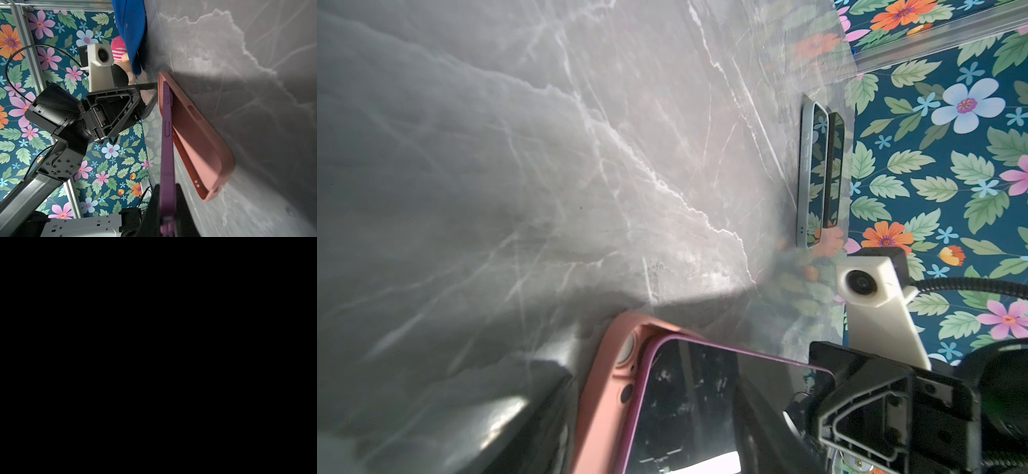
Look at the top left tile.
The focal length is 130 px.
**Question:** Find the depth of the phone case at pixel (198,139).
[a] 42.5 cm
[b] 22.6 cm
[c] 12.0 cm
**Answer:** c

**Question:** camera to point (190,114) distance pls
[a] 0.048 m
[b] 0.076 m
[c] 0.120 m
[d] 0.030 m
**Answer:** c

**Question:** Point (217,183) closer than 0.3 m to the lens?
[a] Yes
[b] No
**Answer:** a

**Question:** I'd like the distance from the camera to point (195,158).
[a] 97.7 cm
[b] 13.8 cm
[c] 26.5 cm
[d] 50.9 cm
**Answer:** b

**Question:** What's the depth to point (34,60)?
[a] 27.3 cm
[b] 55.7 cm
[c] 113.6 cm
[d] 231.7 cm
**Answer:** b

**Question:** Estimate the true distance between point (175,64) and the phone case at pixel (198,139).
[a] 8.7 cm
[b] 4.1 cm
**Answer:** a

